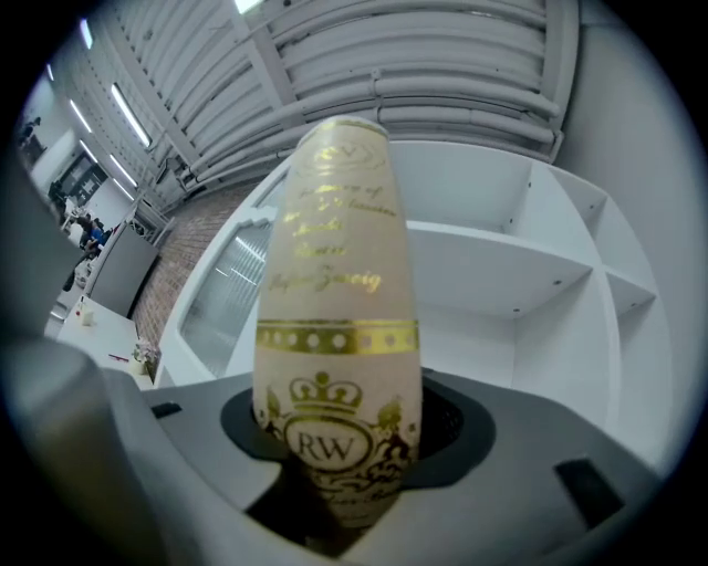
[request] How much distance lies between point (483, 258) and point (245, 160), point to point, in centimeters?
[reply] approx. 191.1 centimeters
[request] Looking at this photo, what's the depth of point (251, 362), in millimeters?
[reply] approx. 152 millimeters
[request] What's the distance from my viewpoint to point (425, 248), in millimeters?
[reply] approx. 233 millimeters
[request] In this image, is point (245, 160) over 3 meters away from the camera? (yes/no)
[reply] no
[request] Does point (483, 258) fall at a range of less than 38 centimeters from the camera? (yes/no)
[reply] yes
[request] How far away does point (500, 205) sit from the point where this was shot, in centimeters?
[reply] approx. 37.8 centimeters
